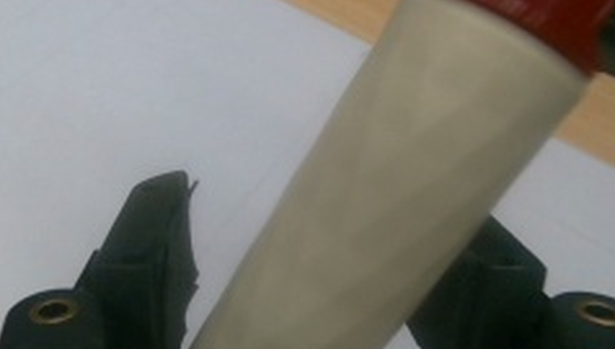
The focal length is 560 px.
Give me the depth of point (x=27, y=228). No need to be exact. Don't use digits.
twenty-one centimetres
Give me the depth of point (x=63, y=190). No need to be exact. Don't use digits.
twenty-two centimetres
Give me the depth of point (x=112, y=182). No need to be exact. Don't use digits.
twenty-three centimetres
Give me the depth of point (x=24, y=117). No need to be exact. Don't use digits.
twenty-four centimetres
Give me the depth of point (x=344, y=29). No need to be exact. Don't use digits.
thirty-four centimetres
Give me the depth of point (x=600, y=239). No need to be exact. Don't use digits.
twenty-six centimetres
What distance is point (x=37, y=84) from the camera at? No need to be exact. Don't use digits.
twenty-five centimetres
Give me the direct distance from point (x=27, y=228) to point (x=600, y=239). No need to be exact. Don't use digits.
twenty-four centimetres
